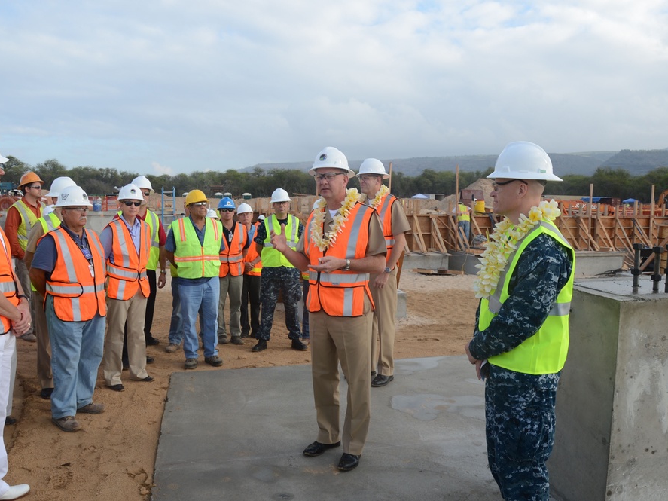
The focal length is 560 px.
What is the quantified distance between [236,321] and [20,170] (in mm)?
44329

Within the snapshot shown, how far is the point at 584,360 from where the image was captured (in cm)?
318

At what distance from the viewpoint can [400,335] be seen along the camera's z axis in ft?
28.7

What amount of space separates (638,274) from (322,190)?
209 cm

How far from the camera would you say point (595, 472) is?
309 cm

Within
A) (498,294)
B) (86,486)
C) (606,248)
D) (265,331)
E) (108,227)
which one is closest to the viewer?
(498,294)

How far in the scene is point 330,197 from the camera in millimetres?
4078

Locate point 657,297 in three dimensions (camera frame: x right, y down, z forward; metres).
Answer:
(1.75, 0.25, 3.01)

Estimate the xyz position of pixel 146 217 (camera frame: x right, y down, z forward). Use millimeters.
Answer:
(-2406, -425, 7152)

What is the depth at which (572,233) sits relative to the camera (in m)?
25.4

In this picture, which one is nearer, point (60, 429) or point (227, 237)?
point (60, 429)

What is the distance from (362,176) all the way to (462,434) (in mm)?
2837

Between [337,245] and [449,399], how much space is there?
2127 millimetres

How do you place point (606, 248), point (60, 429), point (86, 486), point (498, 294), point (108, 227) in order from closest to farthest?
point (498, 294) < point (86, 486) < point (60, 429) < point (108, 227) < point (606, 248)

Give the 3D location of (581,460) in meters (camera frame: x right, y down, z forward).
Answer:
(1.42, 1.20, 3.20)

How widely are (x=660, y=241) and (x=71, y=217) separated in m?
22.3

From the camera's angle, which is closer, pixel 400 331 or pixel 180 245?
pixel 180 245

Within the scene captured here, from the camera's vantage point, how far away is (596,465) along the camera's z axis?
3087 millimetres

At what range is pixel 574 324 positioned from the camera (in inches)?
128

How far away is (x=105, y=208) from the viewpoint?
94.4ft

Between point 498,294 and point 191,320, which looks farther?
point 191,320

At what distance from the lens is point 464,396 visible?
5.22 metres

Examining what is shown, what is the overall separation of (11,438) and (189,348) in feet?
7.17
